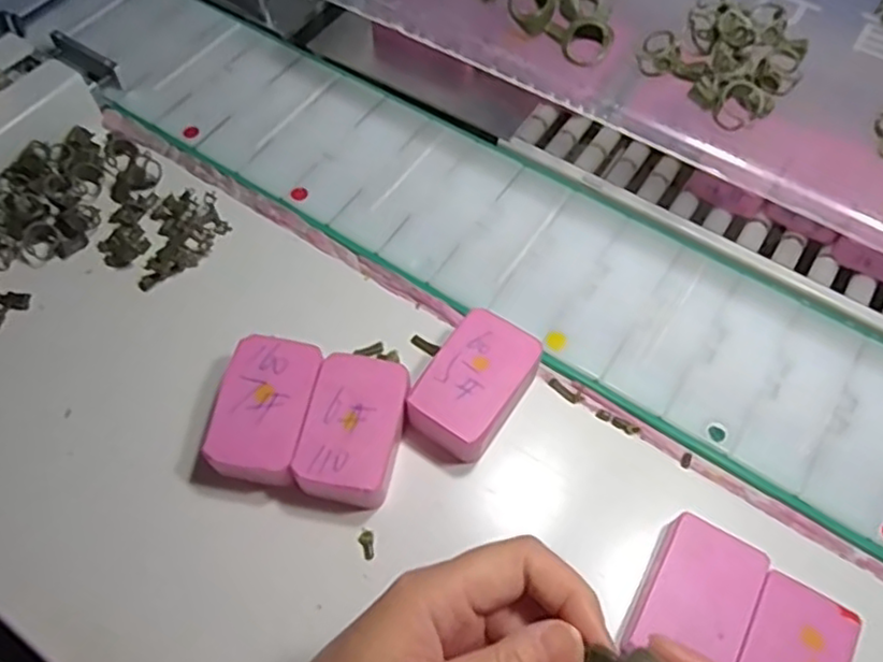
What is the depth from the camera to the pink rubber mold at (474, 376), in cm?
37.4
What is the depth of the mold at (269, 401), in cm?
36.8
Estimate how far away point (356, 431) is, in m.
0.347
